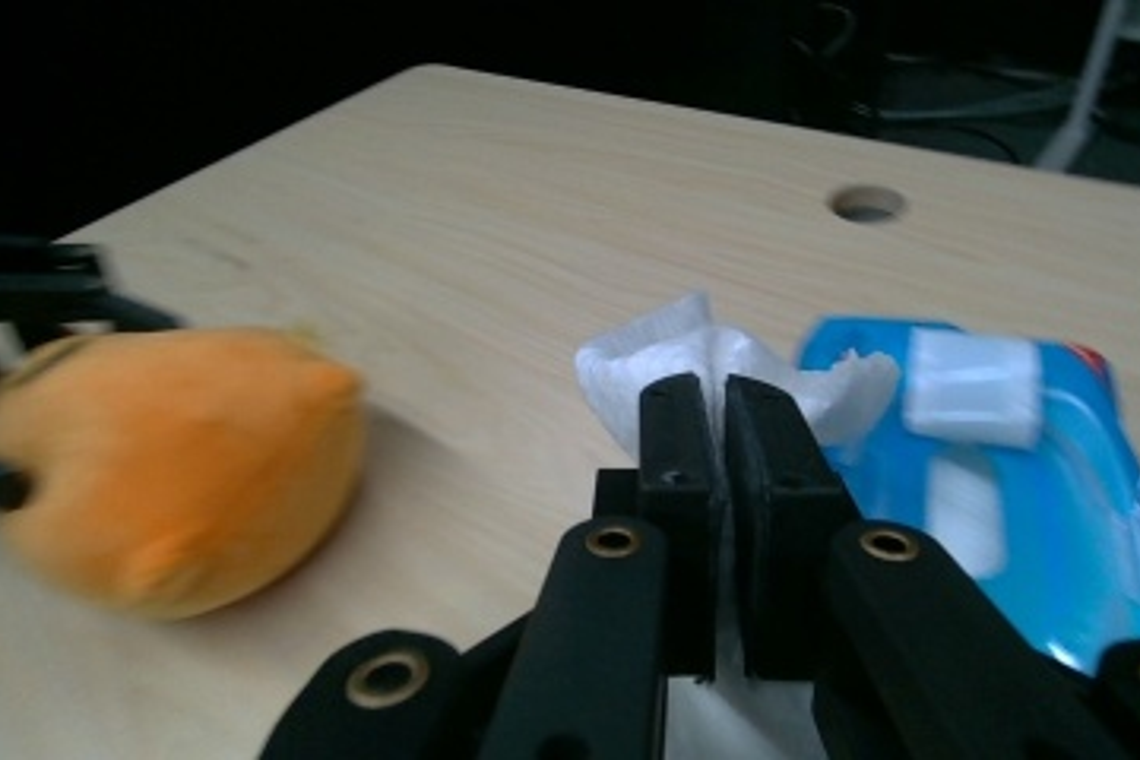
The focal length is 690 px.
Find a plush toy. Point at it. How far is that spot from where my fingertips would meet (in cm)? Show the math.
Where the fingertips would meet: at (696, 420), depth ≈ 11.2 cm
Plush toy: at (178, 435), depth ≈ 24.0 cm
Forward = object depth - fingertip depth = 24.0 - 11.2 = 12.8 cm
Right of the fingertips ≈ -17.2 cm
Down from the fingertips ≈ 1.3 cm
Straight-line distance = sqrt(forward^2 + right^2 + down^2) = sqrt(12.8^2 + (-17.2)^2 + 1.3^2) = 21.5 cm
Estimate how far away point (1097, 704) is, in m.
0.055
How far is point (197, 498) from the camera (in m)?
0.241
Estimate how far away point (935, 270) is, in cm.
38.9
